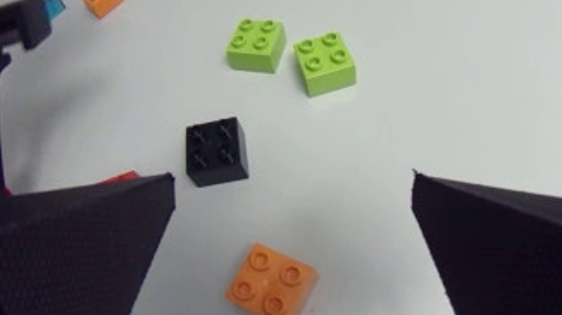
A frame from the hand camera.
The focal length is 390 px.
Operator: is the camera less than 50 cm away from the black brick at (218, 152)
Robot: yes
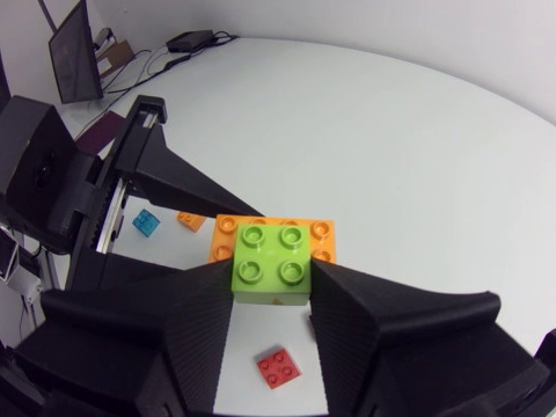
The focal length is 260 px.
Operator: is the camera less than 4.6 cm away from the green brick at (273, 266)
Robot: no
